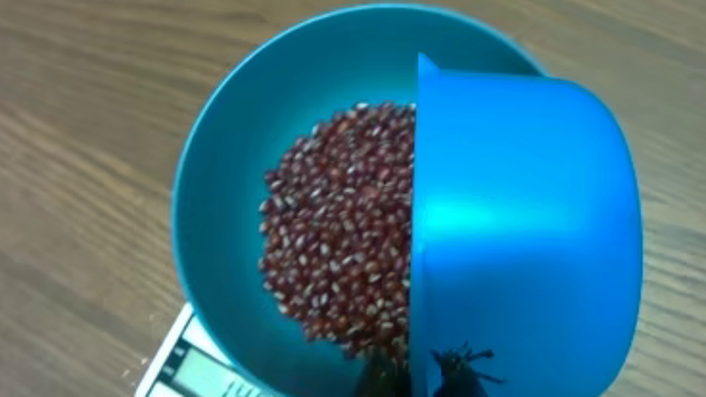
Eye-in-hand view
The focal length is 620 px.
the spot at pixel (242,102) depth estimate: 28cm
the spot at pixel (39,131) z-depth: 39cm
farthest of the spot at pixel (279,273) and the spot at pixel (641,83): the spot at pixel (641,83)
distance from the spot at pixel (39,131) to the spot at pixel (319,326): 22cm
nearest pick (the spot at pixel (319,326), the spot at pixel (135,58)): the spot at pixel (319,326)
